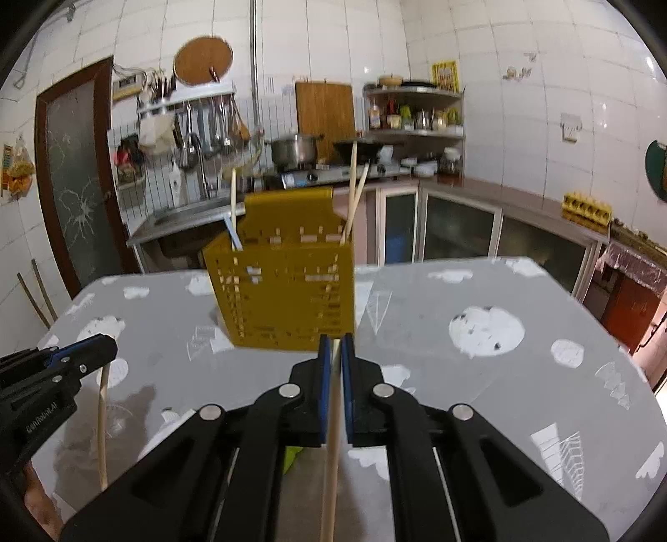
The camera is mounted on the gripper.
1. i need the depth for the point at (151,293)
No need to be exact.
40 centimeters
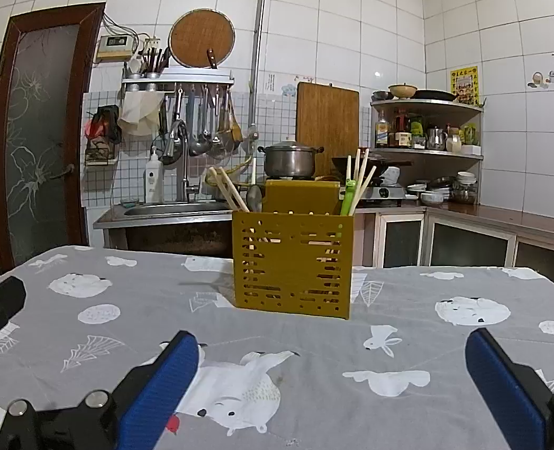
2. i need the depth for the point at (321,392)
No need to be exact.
25 centimeters
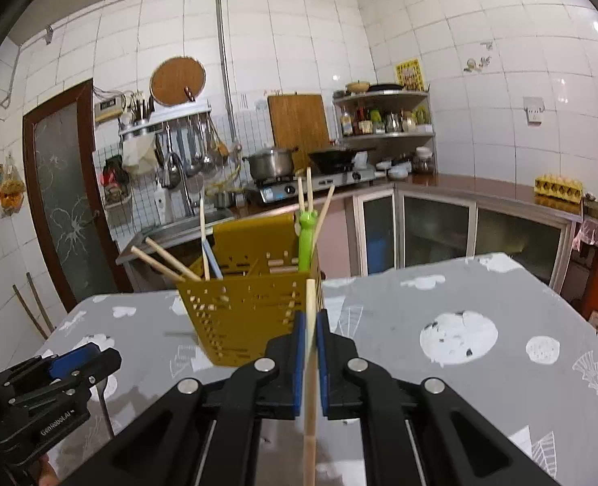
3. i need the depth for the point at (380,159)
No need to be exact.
198 centimeters
